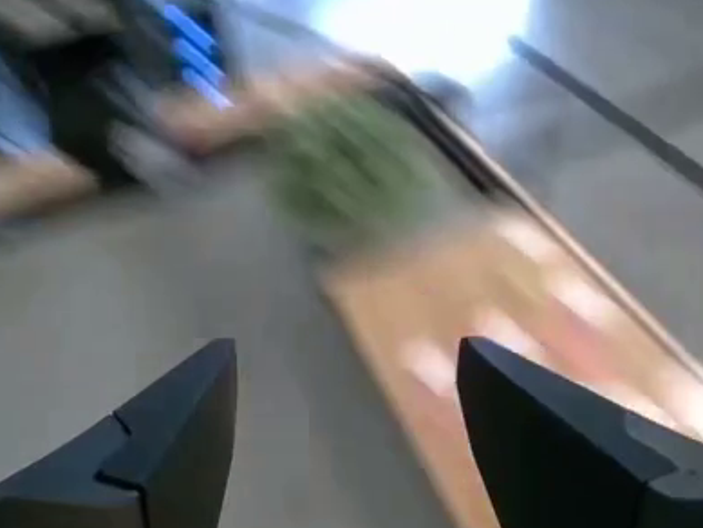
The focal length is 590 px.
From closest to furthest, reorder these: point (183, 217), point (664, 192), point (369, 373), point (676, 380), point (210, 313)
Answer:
point (676, 380) → point (369, 373) → point (210, 313) → point (183, 217) → point (664, 192)

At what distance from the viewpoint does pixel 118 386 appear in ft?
1.641

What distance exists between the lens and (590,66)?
7.448ft

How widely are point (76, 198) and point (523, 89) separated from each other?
6.173ft

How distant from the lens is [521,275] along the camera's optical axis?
494mm

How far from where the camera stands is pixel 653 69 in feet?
7.303

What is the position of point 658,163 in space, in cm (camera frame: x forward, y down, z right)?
(187.7, -30.7, 93.6)

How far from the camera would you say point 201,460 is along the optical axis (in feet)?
0.244

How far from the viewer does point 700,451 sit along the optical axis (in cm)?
6.9

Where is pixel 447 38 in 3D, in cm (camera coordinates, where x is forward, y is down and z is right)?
(256.9, -96.6, 40.4)

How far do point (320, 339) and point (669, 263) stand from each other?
139.7cm

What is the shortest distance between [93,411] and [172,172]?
30.7 cm

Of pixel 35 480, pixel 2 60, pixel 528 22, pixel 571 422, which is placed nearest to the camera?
pixel 35 480

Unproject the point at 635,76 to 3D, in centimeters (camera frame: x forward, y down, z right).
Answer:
(220.1, -67.3, 101.5)

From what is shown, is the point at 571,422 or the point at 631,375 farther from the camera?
the point at 631,375

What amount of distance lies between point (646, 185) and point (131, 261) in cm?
166.5

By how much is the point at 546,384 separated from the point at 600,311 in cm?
41.1

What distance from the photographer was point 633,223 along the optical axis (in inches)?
67.74

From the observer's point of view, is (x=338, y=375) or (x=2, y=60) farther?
(x=338, y=375)

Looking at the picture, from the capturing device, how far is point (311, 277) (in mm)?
566

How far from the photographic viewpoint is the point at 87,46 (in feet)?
0.702

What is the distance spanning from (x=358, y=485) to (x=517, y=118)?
185.7cm

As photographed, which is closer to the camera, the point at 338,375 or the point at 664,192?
the point at 338,375
